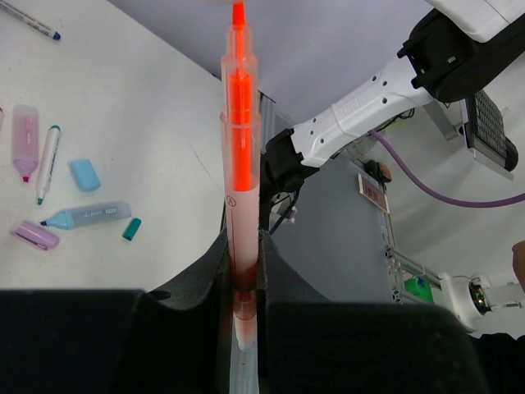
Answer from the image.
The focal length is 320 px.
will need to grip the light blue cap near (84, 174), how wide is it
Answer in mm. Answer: Around 25mm, I'd say.
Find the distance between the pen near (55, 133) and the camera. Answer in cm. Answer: About 40.8cm.
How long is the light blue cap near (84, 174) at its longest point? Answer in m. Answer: I make the light blue cap near (84, 174) about 0.046m.
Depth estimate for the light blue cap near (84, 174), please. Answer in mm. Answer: About 409mm from the camera.
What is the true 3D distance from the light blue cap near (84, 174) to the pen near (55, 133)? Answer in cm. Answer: approx 6.5cm
